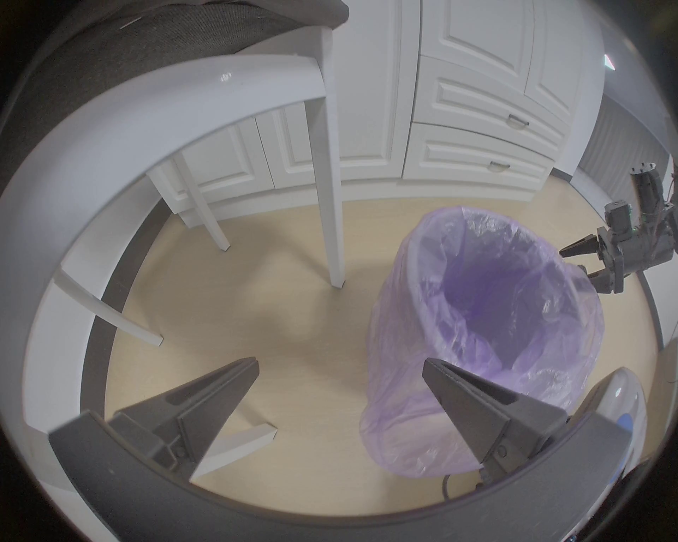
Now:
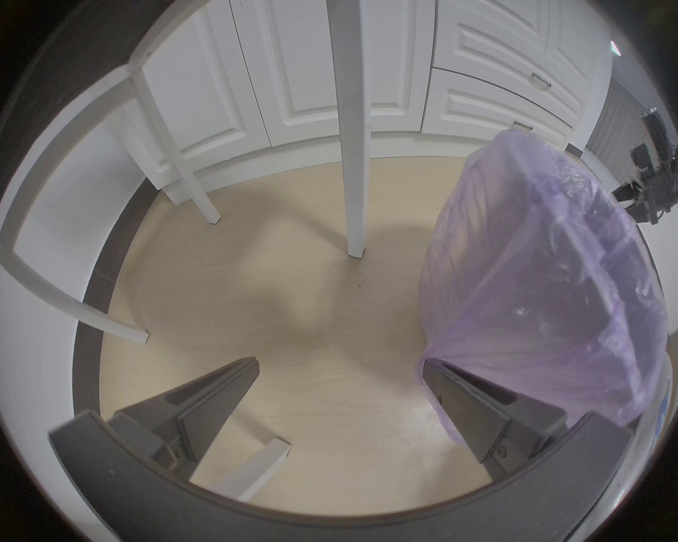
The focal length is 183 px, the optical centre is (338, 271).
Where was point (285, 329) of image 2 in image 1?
[279, 340]
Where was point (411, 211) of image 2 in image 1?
[386, 249]
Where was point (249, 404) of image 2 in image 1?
[246, 397]
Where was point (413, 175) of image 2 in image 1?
[393, 216]
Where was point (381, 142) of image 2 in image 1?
[368, 187]
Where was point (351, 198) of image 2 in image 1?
[329, 247]
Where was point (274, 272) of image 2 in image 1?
[273, 295]
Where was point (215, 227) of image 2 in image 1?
[225, 253]
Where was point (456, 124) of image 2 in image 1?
[433, 169]
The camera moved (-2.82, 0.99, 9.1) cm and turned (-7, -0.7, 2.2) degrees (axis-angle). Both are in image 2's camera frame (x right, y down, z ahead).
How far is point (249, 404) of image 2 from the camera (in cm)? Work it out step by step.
Same point in image 1: (246, 397)
Lens distortion: too large to triangulate
Estimated depth: about 21.5 cm
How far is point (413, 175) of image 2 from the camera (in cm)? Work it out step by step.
Same point in image 1: (393, 216)
Lens distortion: too large to triangulate
Estimated depth: about 43.7 cm
